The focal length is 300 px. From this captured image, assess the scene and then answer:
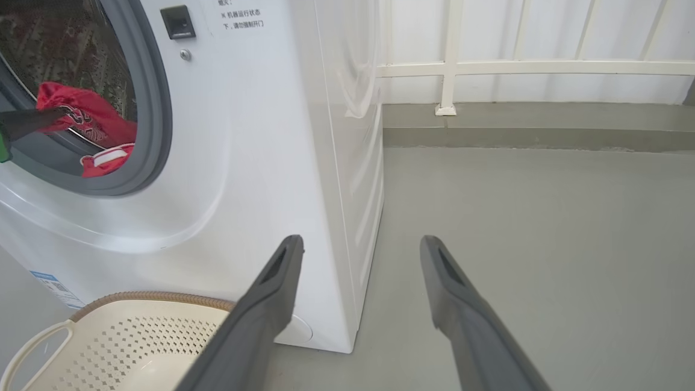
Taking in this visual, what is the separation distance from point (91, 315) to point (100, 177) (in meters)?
0.232

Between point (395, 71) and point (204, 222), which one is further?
point (395, 71)

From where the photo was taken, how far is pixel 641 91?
1.019 meters

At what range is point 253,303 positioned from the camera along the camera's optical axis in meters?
0.075

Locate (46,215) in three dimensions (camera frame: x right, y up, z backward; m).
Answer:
(-0.426, -0.028, -0.404)

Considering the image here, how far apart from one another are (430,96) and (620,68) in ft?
1.983

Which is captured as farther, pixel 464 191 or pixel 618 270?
pixel 464 191

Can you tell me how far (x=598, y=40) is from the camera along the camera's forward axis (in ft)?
3.106

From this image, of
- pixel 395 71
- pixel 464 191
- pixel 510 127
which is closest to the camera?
pixel 464 191

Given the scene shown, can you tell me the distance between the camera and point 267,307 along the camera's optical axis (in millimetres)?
75

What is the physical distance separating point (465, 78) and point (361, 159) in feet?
2.993

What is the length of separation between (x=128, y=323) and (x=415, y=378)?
461mm

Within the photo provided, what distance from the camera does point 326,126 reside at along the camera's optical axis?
0.275 m

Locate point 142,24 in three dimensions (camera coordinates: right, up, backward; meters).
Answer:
(-0.161, 0.134, -0.238)

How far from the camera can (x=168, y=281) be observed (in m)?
0.416

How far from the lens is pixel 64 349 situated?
0.384 metres

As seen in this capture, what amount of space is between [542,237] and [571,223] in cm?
9.7

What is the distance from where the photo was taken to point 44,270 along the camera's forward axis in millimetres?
484

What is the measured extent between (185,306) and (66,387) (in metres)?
0.192

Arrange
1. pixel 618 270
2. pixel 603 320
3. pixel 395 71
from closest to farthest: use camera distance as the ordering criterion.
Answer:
pixel 603 320, pixel 618 270, pixel 395 71

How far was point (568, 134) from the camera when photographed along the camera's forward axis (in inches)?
36.86

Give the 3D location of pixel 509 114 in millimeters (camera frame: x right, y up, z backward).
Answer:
(575, 288, -1063)
